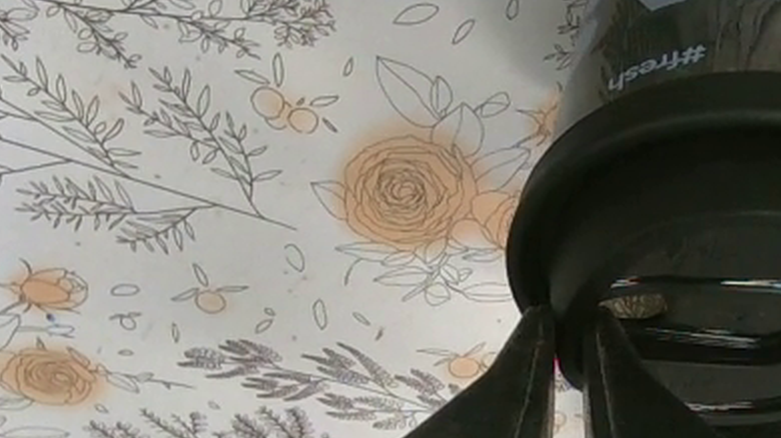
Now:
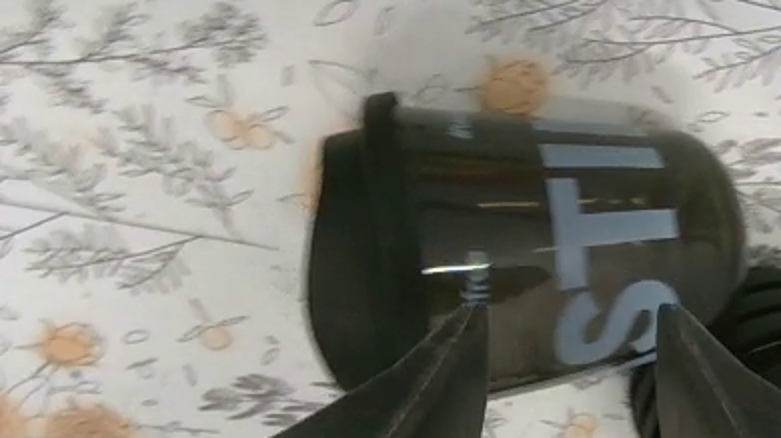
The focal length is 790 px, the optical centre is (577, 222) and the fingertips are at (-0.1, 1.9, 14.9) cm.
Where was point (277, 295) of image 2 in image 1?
[286, 271]
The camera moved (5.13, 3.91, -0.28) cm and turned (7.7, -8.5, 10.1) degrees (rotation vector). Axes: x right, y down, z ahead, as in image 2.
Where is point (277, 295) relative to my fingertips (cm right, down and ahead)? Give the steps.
Match in image 1: (286, 271)
Lens distortion: small
Corrected for the turn = (286, 271) rotated by (-7.7, 8.5, -10.1) degrees = (430, 414)
Disparity in x = 430 - 277 = 153 px
Pixels from centre = 430 - 577 = -147 px
Depth = (focal length * move right - pixels from centre * move ahead) / disparity = (790 * 5.13 - (-147) * (-0.28)) / 153 = (4052.7 - 41.16) / 153 = 4011.54 / 153 = 26.2 cm
Right of the camera = (x - centre x) * depth / focal length = (277 - 577) * 26.2 / 790 = -9.9 cm
Down from the camera = (y - centre y) * depth / focal length = (295 - 222) * 26.2 / 790 = 2.4 cm
Offset = (right, down, depth) - fingertips = (-9.9, 2.4, 26.2) - (-0.1, 1.9, 14.9) = (-9.8, 0.5, 11.3) cm
Is that point where the fingertips would close? no
